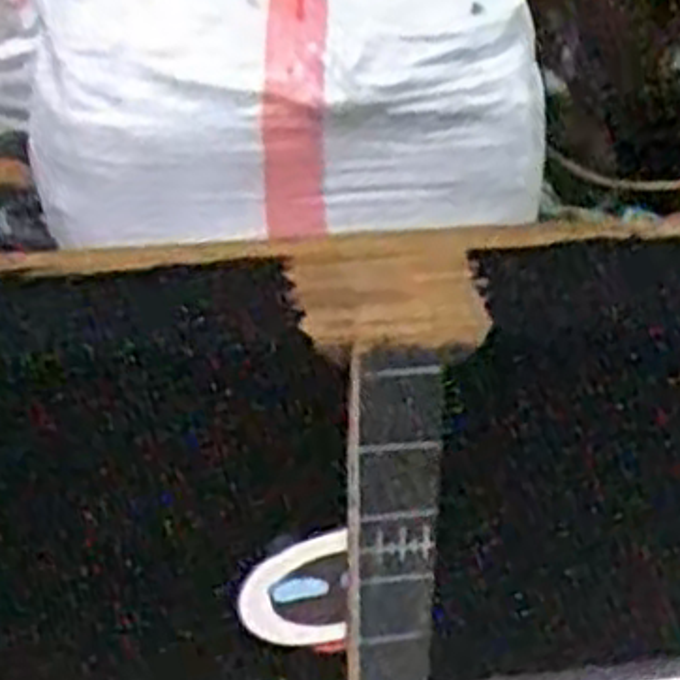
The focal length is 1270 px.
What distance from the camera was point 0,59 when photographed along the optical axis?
1.828 m

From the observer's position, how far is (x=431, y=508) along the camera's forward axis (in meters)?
1.531

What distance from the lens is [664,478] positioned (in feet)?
5.164

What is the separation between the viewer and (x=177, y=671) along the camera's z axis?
5.281 ft

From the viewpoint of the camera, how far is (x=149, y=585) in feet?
5.101

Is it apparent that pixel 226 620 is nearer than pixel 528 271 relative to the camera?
No

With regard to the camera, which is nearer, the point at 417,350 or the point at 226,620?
the point at 417,350

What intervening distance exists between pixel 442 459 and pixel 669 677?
1.771 feet

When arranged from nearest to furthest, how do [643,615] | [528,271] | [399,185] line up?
[528,271]
[399,185]
[643,615]

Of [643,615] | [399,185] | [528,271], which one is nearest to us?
[528,271]

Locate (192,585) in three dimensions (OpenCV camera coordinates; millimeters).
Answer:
(-180, 301, 1551)

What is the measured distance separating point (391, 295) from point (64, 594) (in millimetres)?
555

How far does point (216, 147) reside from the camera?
1438mm

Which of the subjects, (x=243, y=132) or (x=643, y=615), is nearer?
(x=243, y=132)

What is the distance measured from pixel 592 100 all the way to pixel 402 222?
0.741 metres

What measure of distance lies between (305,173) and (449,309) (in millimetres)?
247

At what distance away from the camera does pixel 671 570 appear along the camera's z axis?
5.438 ft

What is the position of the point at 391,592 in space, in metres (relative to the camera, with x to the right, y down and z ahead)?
(0.066, 0.321, 1.594)

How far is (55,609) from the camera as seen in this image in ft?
5.179

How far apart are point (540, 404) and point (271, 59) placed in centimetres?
48.9

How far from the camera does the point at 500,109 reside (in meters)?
1.453

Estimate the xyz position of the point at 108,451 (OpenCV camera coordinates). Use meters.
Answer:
(-0.273, 0.133, 1.515)

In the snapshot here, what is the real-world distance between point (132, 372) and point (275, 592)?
0.321 metres
